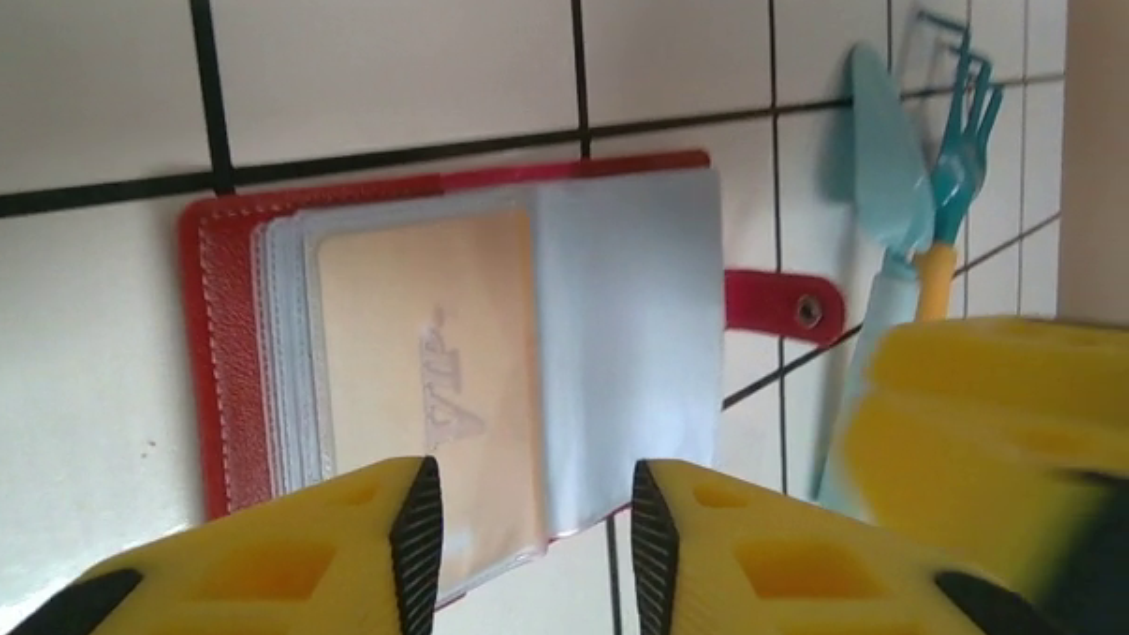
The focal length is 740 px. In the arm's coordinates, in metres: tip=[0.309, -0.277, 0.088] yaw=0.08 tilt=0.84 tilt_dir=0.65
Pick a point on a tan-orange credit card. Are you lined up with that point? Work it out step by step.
Tan-orange credit card: at (427, 302)
Where the gripper would land if it went straight down: (294, 383)
Offset right in the image: about 0.030 m
Offset up in the image: about 0.013 m
Image right, in the arm's axes = (cos(yaw), sin(yaw)) = (cos(0.08), sin(0.08)) = (0.997, 0.080)
Image up, in the arm's axes = (-sin(yaw), cos(yaw)) = (-0.080, 0.997)
Move = offset right * image right + offset up * image up = 0.030 * (0.997, 0.080) + 0.013 * (-0.080, 0.997) = (0.029, 0.015) m
Goal = tip + move = (0.309, -0.277) + (0.029, 0.015) = (0.338, -0.262) m
Distance to move = sqrt(0.029^2 + 0.015^2) = 0.033 m
Lined up (within 0.02 m)? 0.033 >= 0.02, so no
